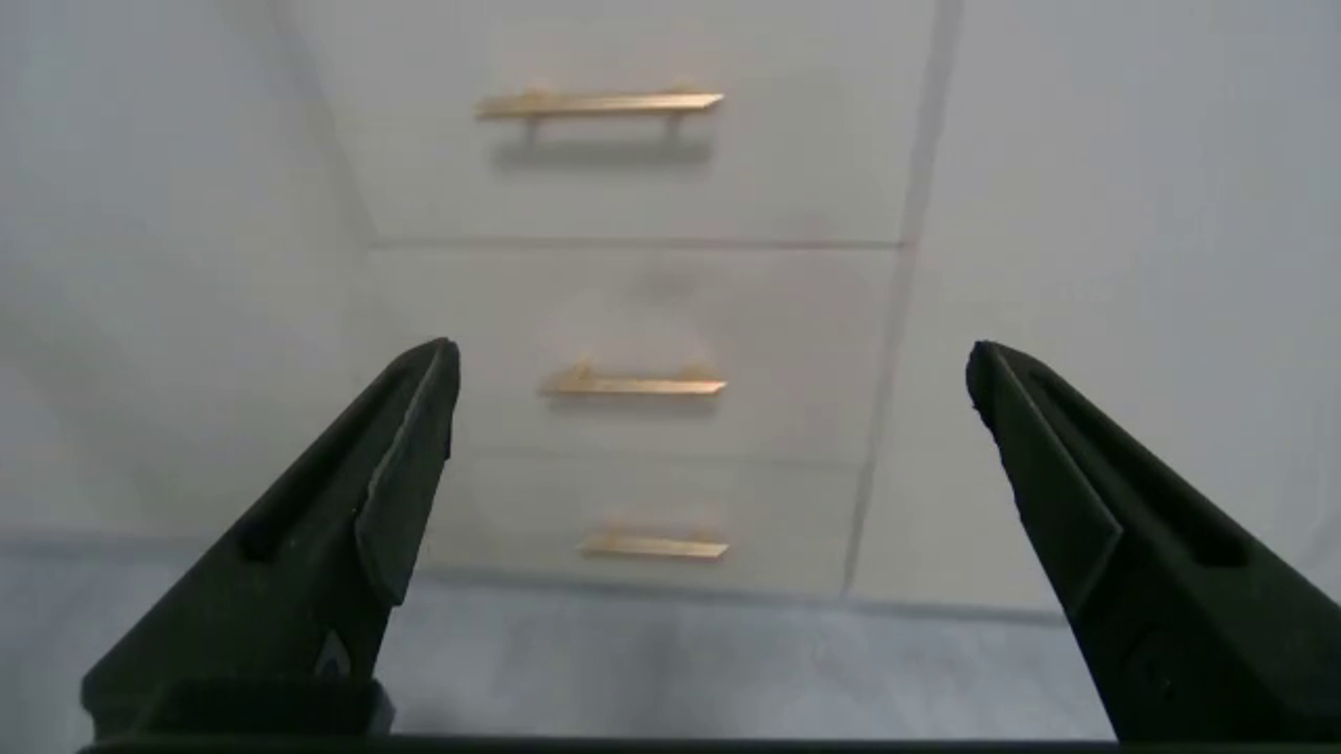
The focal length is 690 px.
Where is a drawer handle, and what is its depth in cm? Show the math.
Position in the image: (537, 103)
Edge pixels: (478, 104), (715, 104)
Size in pixels = 715 − 478 = 237 px
Actual size ≈ 15.3 cm
Depth = focal length × actual size ÷ size in pixels = 690 × 15.3 ÷ 237 = 44.5 cm
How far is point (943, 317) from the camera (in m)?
0.513
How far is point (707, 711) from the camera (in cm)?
76.1
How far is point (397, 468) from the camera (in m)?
0.106
